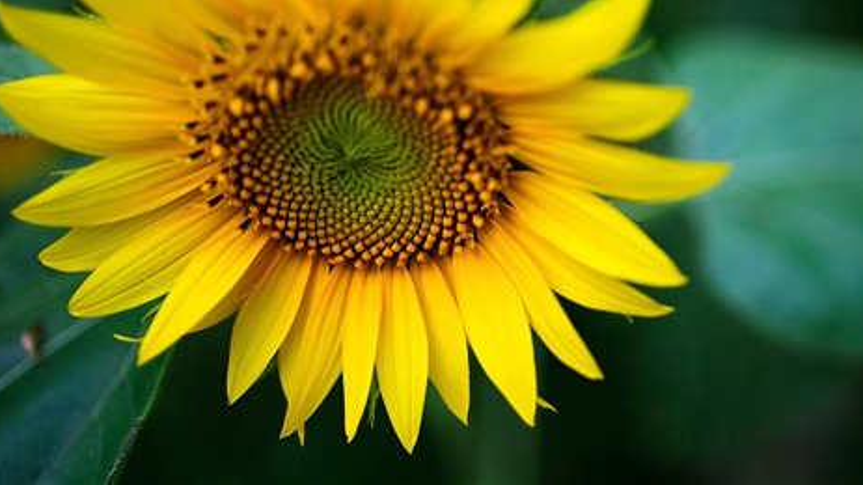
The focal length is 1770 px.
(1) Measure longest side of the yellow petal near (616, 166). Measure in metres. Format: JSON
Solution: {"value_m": 0.040}
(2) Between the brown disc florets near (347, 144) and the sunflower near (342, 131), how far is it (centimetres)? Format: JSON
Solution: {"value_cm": 0.3}
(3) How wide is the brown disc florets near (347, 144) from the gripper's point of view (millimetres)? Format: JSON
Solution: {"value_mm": 67}
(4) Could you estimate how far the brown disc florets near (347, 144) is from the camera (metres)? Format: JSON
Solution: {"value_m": 0.381}
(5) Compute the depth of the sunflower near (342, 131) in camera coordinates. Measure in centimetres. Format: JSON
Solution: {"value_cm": 38.1}
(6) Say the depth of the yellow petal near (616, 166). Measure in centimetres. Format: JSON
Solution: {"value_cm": 33.8}
